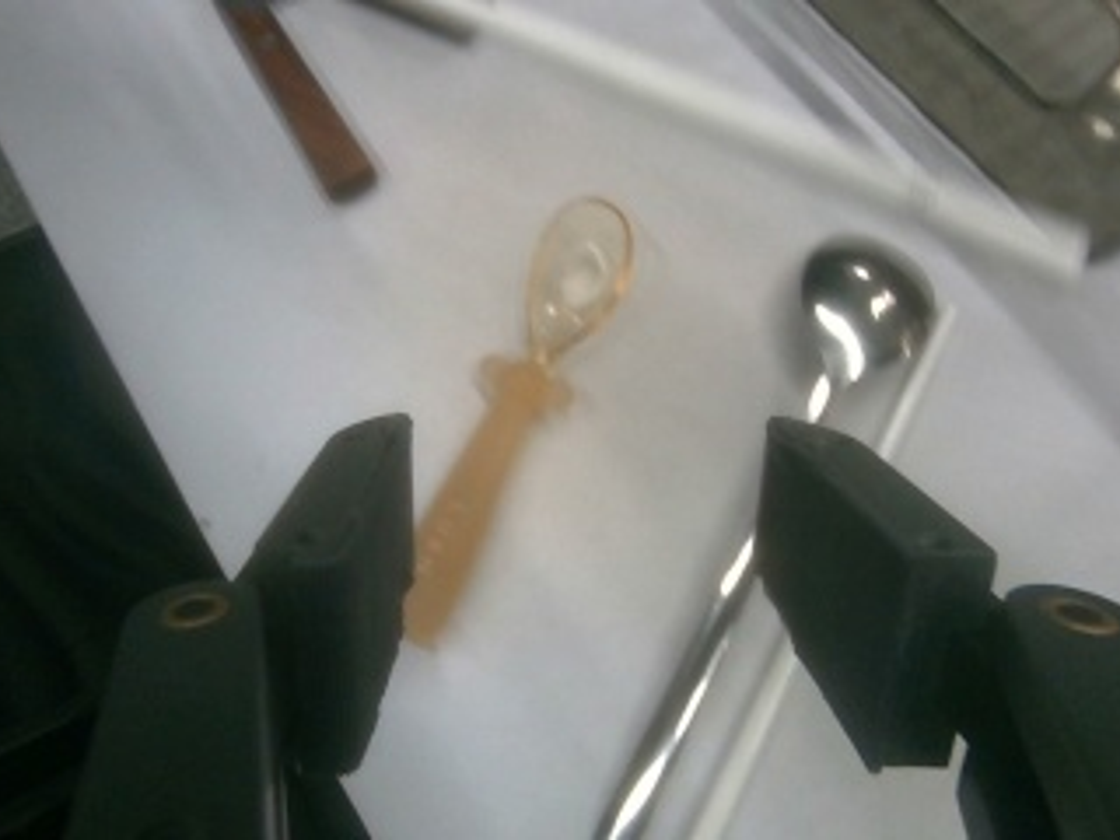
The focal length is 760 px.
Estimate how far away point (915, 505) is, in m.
0.078
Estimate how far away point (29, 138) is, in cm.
25.1
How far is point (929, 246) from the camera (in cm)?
21.9
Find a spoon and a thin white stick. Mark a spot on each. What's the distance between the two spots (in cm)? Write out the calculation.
Spoon: pixel (582, 271), depth ≈ 22.4 cm
Thin white stick: pixel (750, 733), depth ≈ 18.7 cm
Difference across the image ≈ 12.7 cm
Depth difference = 22.4 - 18.7 = 3.7 cm
Total distance = √(difference across the image² + depth difference²) = √(12.7² + 3.7²) = 13.2 cm
